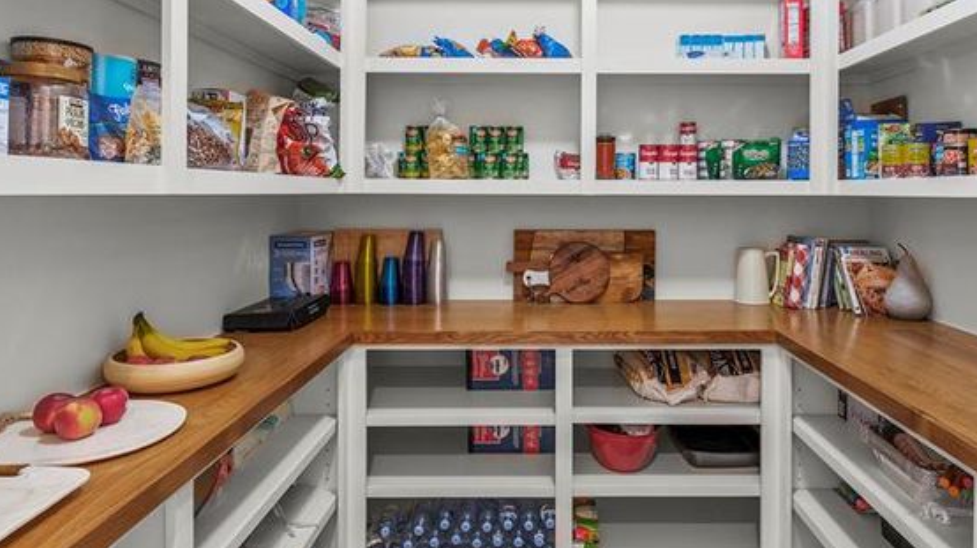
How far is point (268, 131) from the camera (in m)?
1.669
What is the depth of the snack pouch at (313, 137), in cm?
185.4
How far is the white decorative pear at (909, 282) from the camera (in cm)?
206.1
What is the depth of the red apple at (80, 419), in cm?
104.6
